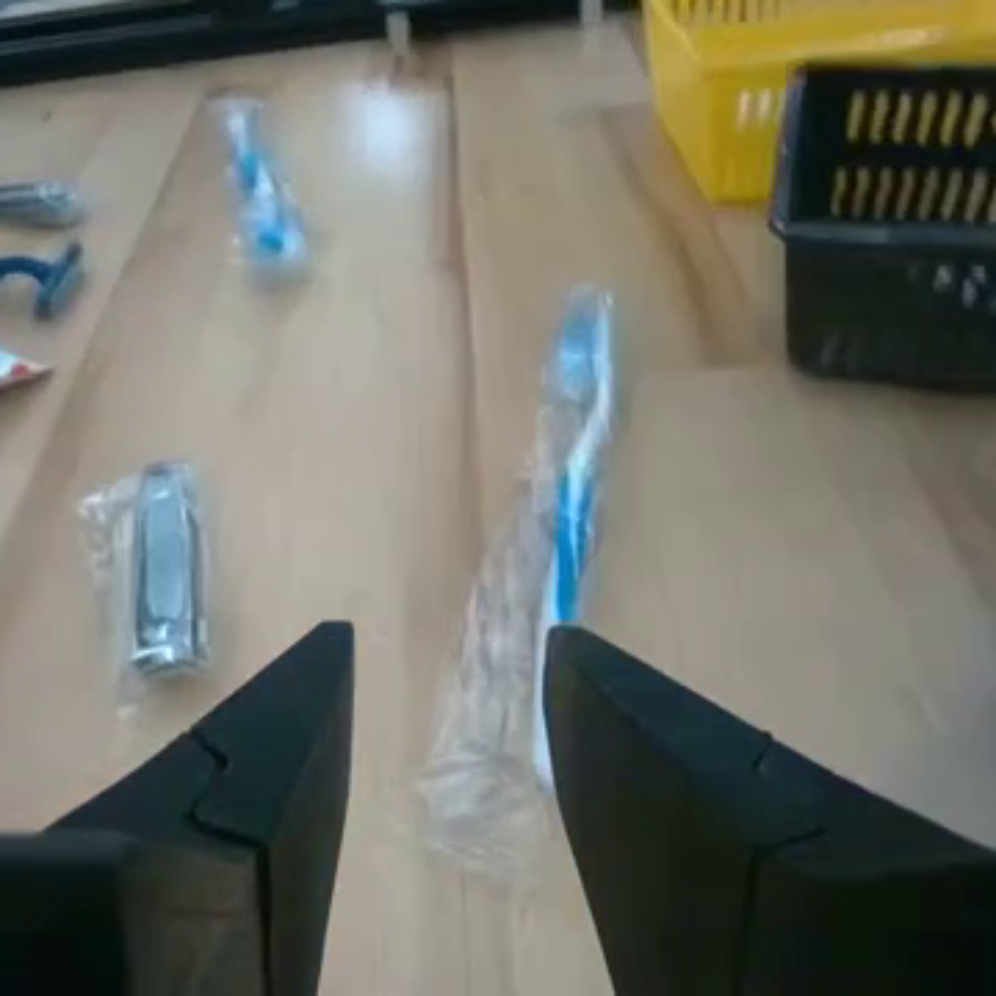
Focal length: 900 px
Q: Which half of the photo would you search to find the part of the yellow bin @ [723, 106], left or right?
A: right
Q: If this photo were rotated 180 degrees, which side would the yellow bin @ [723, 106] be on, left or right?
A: left
